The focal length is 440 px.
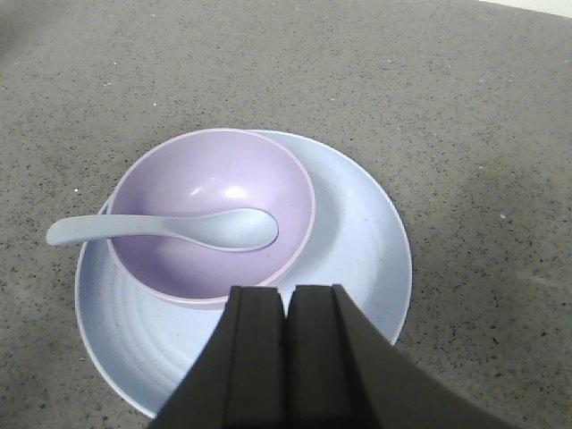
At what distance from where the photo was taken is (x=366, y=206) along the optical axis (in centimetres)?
33.4

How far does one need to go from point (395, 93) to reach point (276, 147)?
0.17 m

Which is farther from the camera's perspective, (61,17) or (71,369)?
(61,17)

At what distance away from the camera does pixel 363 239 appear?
32.8cm

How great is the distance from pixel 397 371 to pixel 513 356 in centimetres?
25.7

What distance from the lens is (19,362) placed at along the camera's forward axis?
0.959 ft

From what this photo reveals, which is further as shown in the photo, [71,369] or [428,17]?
[428,17]

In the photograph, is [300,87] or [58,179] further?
[300,87]

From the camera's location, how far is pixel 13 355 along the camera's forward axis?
0.968ft

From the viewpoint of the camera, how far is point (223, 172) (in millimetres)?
342

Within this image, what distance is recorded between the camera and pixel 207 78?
0.45m

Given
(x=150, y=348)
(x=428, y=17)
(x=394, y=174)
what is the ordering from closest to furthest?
1. (x=150, y=348)
2. (x=394, y=174)
3. (x=428, y=17)

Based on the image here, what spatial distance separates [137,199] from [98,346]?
9.8 centimetres

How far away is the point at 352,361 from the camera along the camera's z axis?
0.271ft

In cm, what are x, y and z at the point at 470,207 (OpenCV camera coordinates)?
(14.3, 0.5, 35.4)

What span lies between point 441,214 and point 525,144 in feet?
0.37

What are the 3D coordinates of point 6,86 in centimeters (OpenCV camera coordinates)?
(-27.8, -11.3, 44.3)

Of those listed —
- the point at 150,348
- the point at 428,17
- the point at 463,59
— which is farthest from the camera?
the point at 428,17

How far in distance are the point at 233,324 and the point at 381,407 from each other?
3.9 centimetres

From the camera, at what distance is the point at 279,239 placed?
0.33 m

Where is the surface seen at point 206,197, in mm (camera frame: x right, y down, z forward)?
(-64, -2, 349)

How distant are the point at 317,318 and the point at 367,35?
441 mm

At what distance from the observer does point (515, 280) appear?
0.32 m
